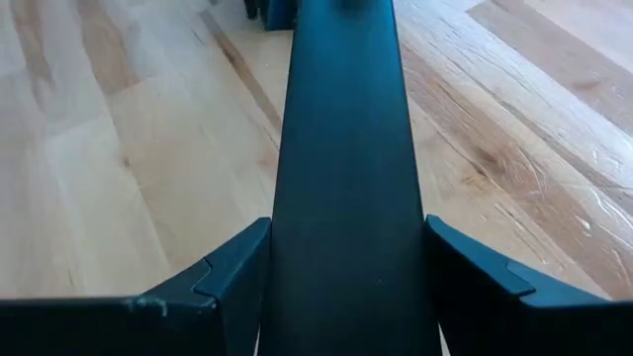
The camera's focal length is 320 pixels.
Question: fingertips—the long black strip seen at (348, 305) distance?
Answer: I estimate 1.1in.

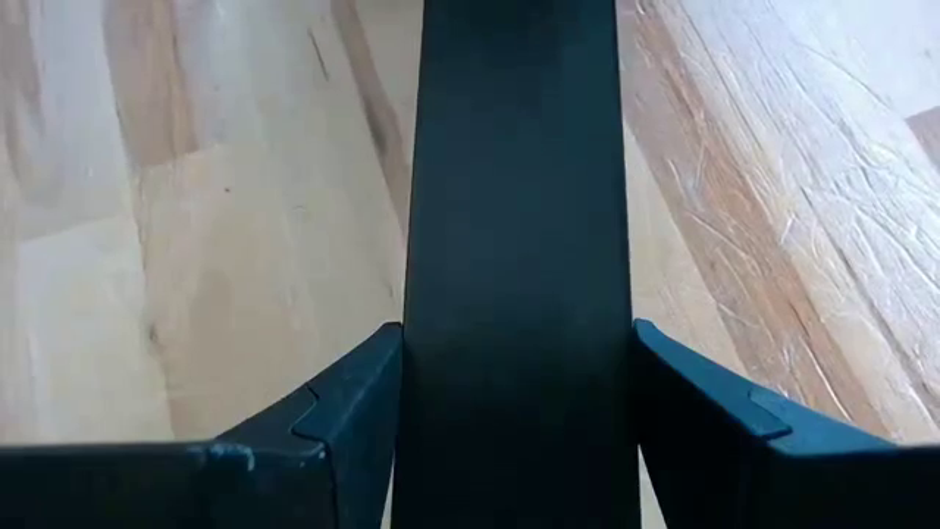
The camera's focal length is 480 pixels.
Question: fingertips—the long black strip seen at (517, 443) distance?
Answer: I estimate 1.0in.

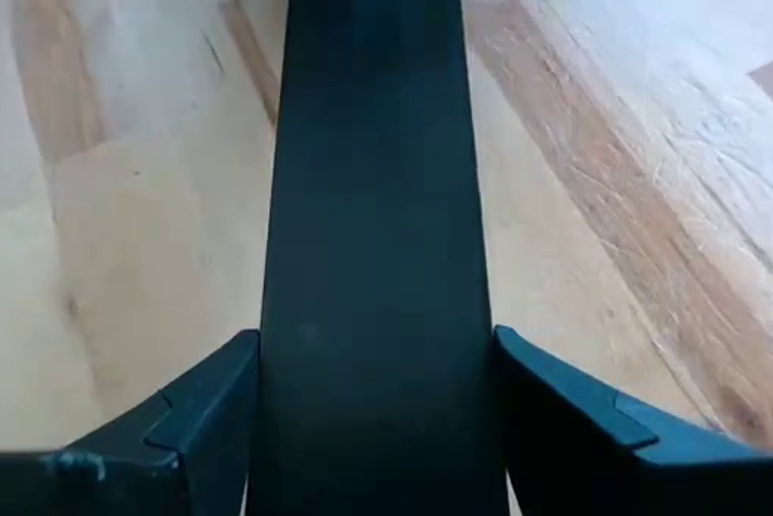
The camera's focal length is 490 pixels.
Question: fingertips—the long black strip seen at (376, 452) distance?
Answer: I estimate 1.0in.

